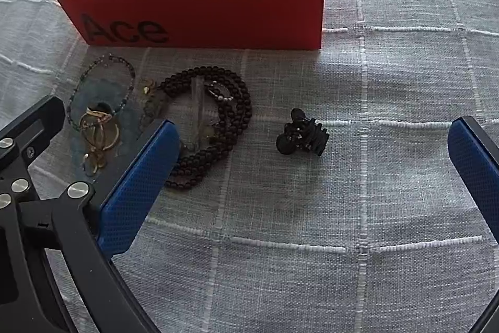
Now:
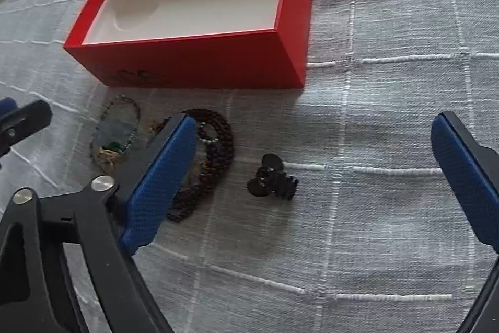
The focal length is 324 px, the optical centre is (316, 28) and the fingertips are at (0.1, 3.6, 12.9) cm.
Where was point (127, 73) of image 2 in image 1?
[124, 26]
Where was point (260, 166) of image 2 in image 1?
[290, 121]
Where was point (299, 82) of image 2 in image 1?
[318, 43]
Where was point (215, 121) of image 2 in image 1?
[228, 80]
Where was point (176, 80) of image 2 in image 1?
[183, 36]
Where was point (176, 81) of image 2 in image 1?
[182, 38]
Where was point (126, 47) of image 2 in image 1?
out of view
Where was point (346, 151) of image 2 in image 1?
[369, 107]
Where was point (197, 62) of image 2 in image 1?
[219, 14]
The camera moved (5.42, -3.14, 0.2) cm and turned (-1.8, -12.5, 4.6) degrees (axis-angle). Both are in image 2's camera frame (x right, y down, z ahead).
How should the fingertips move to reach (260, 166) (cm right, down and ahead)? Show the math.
Match in image 1: (290, 121)
Lens distortion: large, but it has little effect on this depth
Corrected for the turn = (290, 121) rotated by (1.8, 12.5, -4.6) degrees = (368, 110)
Shift in x = 368 - 260 = 108 px
Pixels from centre = 368 - 316 = 52 px
Depth = (focal length * move right - pixels from centre * move ahead) / shift = (324 * 5.42 - 52 * 0.2) / 108 = (1756.08 - 10.4) / 108 = 1745.68 / 108 = 16.2 cm
Right of the camera: about -3.0 cm
Down from the camera: about 7.5 cm
Offset = (right, down, depth) - fingertips = (-3.0, 7.5, 16.2) - (0.1, 3.6, 12.9) = (-3.1, 3.9, 3.3) cm
If I closed now, would that point be between the fingertips? no
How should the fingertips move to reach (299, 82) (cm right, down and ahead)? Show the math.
Match in image 1: (318, 43)
Lens distortion: small
Corrected for the turn = (318, 43) rotated by (1.8, 12.5, -4.6) degrees = (391, 30)
Shift in x = 391 - 299 = 92 px
Pixels from centre = 391 - 316 = 75 px
Depth = (focal length * move right - pixels from centre * move ahead) / shift = (324 * 5.42 - 75 * 0.2) / 92 = (1756.08 - 15) / 92 = 1741.08 / 92 = 18.9 cm
Right of the camera = (x - centre x) * depth / focal length = (299 - 316) * 18.9 / 324 = -1.0 cm
Down from the camera = (y - centre y) * depth / focal length = (82 - 28) * 18.9 / 324 = 3.1 cm
Offset = (right, down, depth) - fingertips = (-1.0, 3.1, 18.9) - (0.1, 3.6, 12.9) = (-1.1, -0.5, 6.0) cm
If I closed now, would that point be between the fingertips? no
